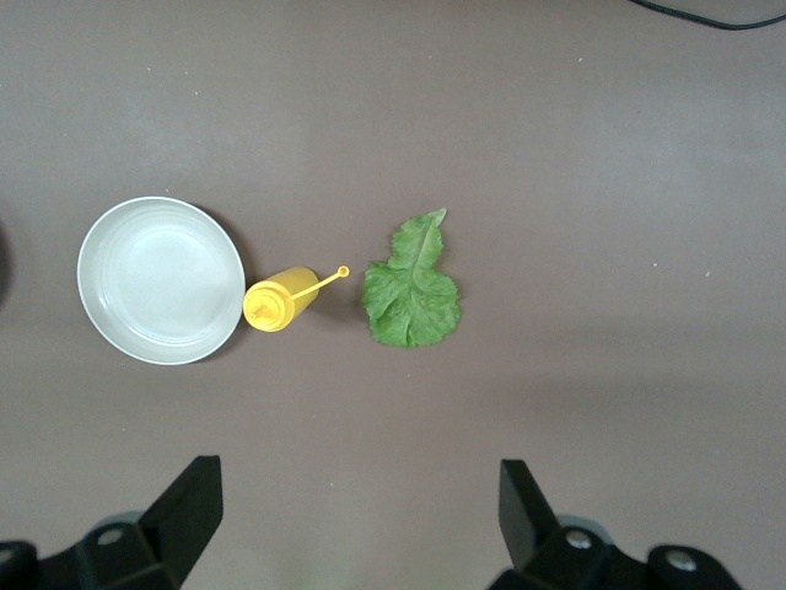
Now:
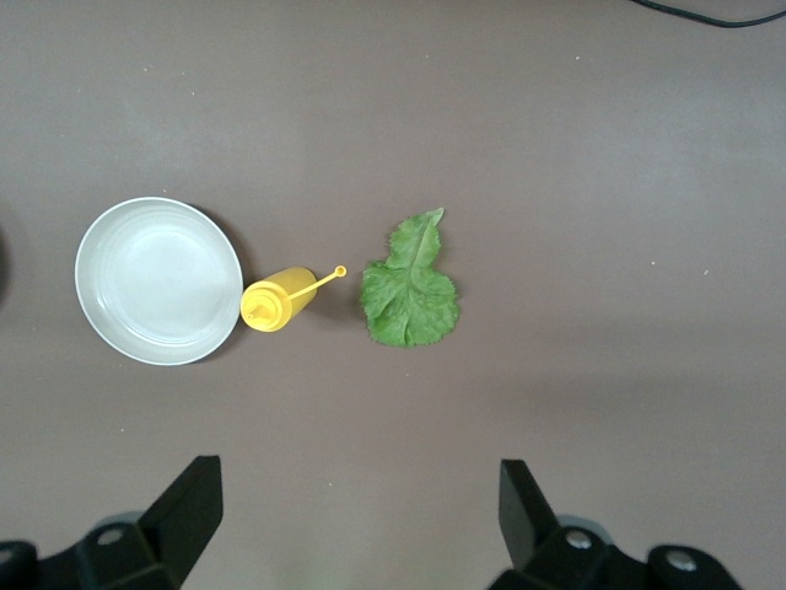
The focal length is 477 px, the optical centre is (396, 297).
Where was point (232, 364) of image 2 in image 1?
[234, 364]
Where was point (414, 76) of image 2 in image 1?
[417, 77]
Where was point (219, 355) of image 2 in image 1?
[220, 355]
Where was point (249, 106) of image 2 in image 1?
[252, 106]
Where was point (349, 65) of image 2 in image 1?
[352, 66]
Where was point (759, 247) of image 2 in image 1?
[760, 249]
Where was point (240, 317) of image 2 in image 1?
[242, 317]
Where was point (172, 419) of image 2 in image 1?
[173, 419]
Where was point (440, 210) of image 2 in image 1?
[442, 211]
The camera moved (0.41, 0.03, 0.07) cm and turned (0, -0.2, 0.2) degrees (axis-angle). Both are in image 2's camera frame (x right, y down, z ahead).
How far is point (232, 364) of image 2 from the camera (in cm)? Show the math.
In image 1: (234, 364)
Lens distortion: small
With the camera's turn undone = (234, 364) rotated by (0, 0.2, -0.2) degrees = (236, 364)
Disparity in x = 236 - 232 = 4 px, too small to triangulate
Depth: about 59.3 cm
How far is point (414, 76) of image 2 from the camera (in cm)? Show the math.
In image 1: (417, 77)
Lens distortion: small
With the camera's turn undone = (417, 77) rotated by (0, 0.2, -0.2) degrees = (418, 77)
Disparity in x = 418 - 414 = 4 px, too small to triangulate
Depth: about 52.9 cm
